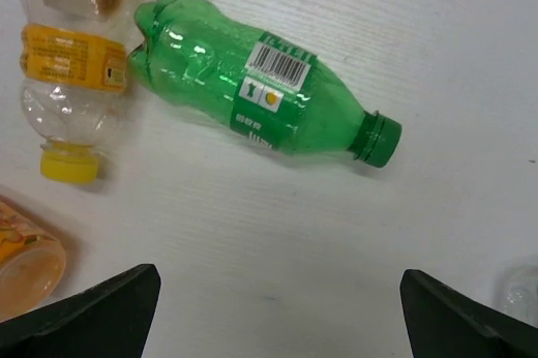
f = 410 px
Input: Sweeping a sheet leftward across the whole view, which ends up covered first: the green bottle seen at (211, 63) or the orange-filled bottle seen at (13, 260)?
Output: the green bottle
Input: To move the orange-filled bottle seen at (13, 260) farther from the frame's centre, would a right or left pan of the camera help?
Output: right
